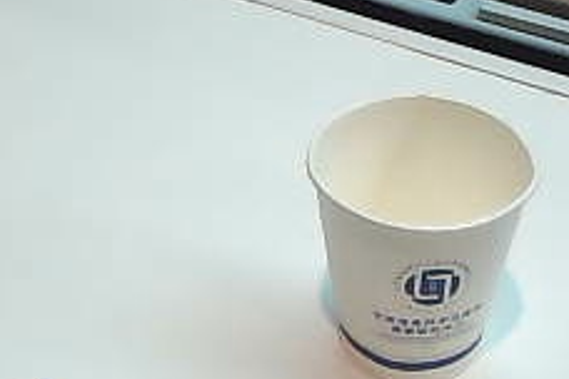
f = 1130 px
* **viewer distance to the centred logo at (430,285):** 369 millimetres
* **the paper cup at (420,175) major axis length:** 99 millimetres
* **the paper cup at (420,175) width, estimated:** 64 millimetres
